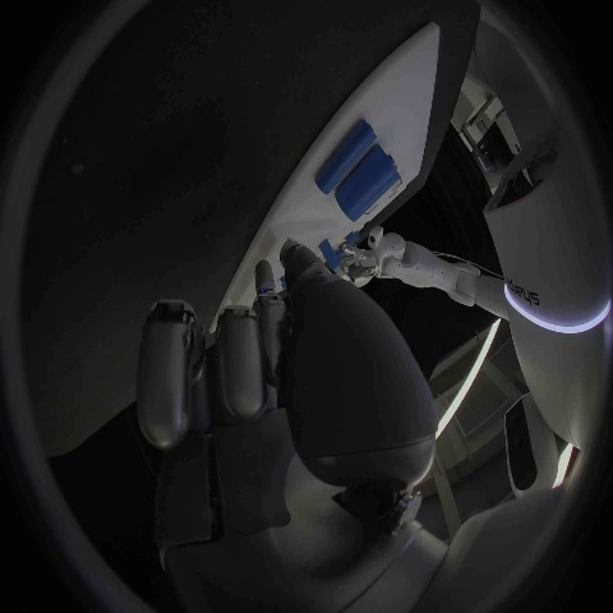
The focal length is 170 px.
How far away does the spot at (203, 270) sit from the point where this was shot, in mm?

121 mm

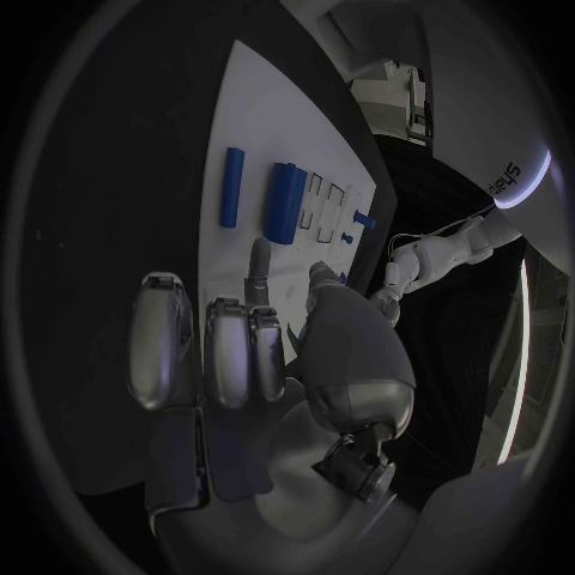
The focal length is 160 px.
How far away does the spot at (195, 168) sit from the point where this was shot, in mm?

100 mm

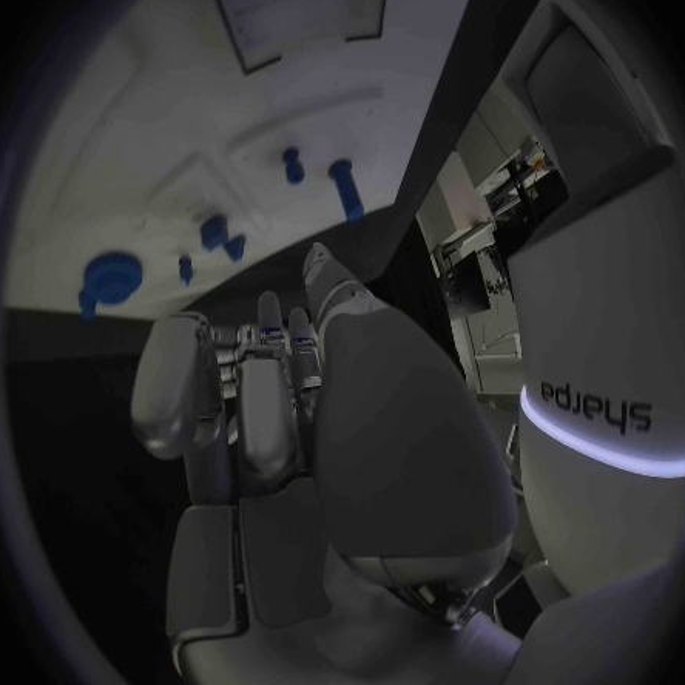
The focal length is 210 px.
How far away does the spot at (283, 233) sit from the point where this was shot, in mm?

228 mm

